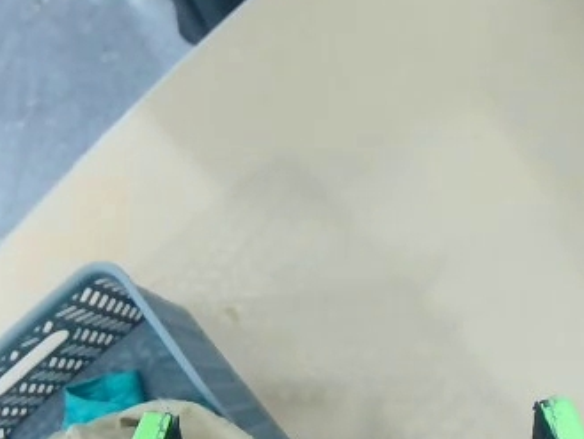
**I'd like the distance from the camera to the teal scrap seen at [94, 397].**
0.470 m

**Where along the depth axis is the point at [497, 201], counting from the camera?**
0.467 m

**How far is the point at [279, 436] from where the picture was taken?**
0.434 m

